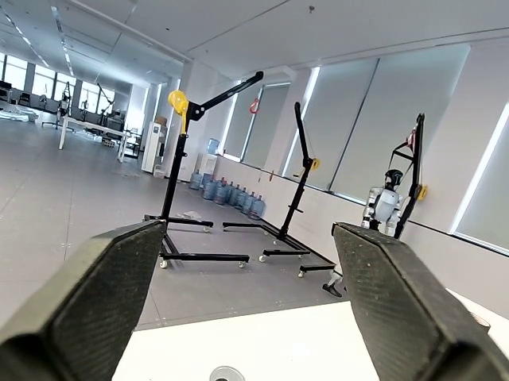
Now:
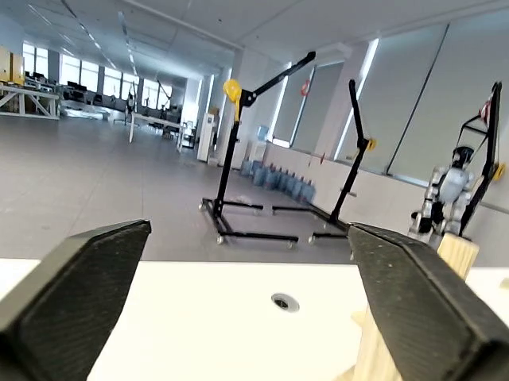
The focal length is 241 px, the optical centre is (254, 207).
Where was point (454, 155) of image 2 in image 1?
[386, 177]
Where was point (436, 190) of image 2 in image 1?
[372, 209]
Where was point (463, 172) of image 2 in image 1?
[394, 193]
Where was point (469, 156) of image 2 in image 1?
[399, 179]
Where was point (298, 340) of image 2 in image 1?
out of view
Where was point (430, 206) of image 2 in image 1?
[368, 224]
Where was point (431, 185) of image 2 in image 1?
[368, 204]
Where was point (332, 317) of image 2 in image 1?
out of view
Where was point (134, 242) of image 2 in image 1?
on the gripper
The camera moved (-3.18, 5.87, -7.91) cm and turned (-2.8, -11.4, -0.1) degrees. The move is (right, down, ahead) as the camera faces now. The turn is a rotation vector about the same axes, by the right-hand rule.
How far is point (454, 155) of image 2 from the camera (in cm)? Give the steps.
Same point in image 1: (386, 177)
Lens distortion: small
With the camera's turn undone = (386, 177) rotated by (2.8, 11.4, 0.1) degrees = (459, 160)
Parallax in x = 459 - 454 = 5 px, too small to triangulate
Depth by eye ≈ 187.8 cm
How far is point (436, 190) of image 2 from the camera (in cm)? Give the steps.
Same point in image 1: (372, 209)
Lens distortion: small
With the camera's turn undone = (372, 209) rotated by (2.8, 11.4, 0.1) degrees = (439, 197)
Parallax in y = 197 - 190 = 7 px, too small to triangulate
Depth by eye ≈ 185.5 cm
